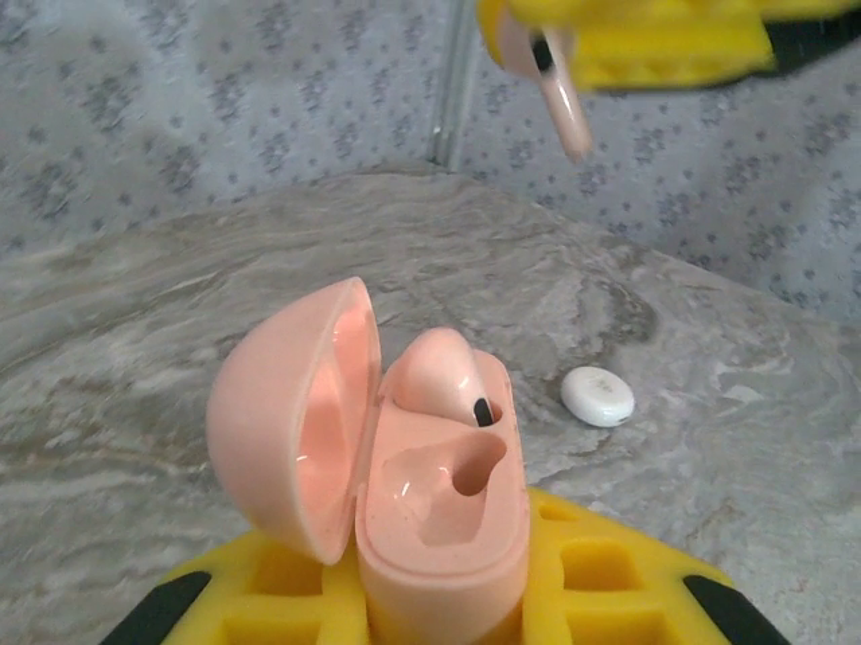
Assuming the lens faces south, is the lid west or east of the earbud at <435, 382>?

East

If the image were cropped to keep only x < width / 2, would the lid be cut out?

No

